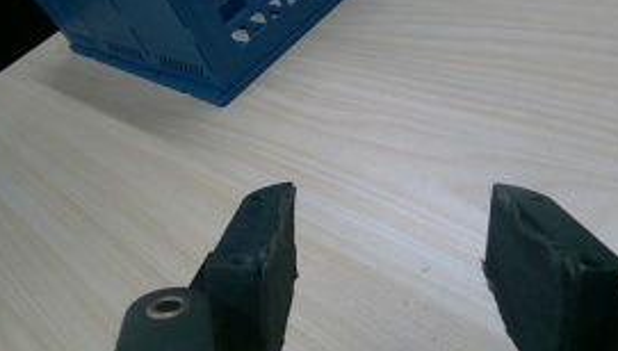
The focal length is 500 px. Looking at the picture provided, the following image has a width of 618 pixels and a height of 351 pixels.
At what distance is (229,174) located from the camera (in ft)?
0.942

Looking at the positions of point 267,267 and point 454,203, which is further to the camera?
point 454,203

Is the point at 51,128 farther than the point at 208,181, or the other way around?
the point at 51,128

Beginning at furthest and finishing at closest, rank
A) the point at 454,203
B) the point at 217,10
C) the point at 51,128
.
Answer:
the point at 51,128 → the point at 217,10 → the point at 454,203

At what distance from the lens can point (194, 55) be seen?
1.071 ft

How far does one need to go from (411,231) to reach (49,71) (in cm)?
40.8

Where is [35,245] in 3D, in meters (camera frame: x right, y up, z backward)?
(-0.161, -0.041, -0.304)

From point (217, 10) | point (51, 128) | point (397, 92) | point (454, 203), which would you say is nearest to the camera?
point (454, 203)

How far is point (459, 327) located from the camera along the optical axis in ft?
0.588

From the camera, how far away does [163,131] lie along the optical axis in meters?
0.342

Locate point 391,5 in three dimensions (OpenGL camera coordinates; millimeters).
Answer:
(59, 121, -354)

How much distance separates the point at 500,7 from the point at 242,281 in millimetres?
294

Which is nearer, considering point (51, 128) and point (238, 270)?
point (238, 270)

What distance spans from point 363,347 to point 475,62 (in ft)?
0.577

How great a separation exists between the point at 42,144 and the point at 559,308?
0.398 meters

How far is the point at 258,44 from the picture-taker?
344mm

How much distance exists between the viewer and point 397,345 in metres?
0.183

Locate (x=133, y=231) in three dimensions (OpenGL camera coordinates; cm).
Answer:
(-9.6, -3.1, -28.2)

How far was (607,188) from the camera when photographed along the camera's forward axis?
0.195 metres

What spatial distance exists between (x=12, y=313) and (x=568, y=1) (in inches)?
14.11

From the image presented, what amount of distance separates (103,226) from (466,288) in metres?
0.207

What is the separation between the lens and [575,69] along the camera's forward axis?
0.811 feet

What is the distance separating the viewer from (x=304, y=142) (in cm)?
28.3
